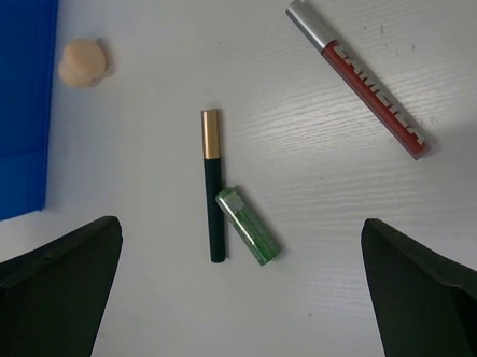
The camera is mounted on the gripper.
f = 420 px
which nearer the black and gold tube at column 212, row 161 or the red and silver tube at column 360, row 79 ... The red and silver tube
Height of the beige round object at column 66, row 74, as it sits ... 32 millimeters
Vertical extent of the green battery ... 17 millimeters
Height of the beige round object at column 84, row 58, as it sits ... 32 millimeters
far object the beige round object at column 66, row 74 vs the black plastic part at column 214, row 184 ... The beige round object
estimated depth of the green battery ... 330 millimeters
